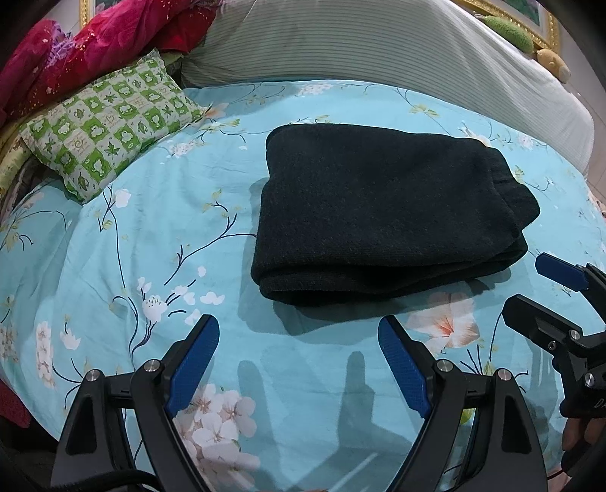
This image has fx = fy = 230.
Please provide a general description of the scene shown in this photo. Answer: A dark fabric item lies on a light blue sheet printed with flowers and branches. A green and white patterned pillow and bright red fabric are visible at the upper left, and a pale striped cover is visible behind the sheet. Black gripper fingers with blue pads extend into the view from the lower and right edges.
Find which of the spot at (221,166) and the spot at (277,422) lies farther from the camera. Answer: The spot at (221,166).
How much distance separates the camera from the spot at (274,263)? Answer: Its depth is about 12.6 centimeters.
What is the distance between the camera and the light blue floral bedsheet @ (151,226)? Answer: It's roughly 21.1 centimeters from the lens.
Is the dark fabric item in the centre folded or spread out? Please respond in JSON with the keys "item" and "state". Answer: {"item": "dark fabric item", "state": "folded"}
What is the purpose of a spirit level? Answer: A spirit level is used to check whether a surface is horizontal or vertical.
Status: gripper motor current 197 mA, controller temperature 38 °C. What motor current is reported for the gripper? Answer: 197 mA
